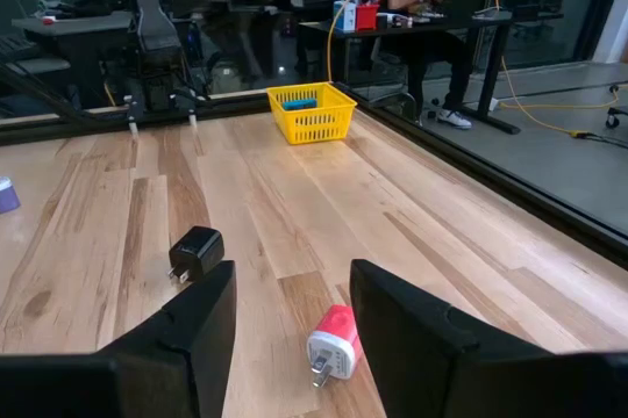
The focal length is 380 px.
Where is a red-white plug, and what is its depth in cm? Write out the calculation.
Position in the image: (333, 344)
Edge pixels: (327, 312), (339, 377)
Size in pixels = √((339 - 327)² + (377 - 312)²) = 66 px
Actual size ≈ 3.9 cm
Distance = focal length × actual size / size in pixels = 380 × 3.9 / 66 = 22.5 cm
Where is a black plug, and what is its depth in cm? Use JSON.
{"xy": [195, 253], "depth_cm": 30.8}
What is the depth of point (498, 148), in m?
3.115
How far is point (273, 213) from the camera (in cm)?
42.1
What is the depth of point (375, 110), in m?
0.702
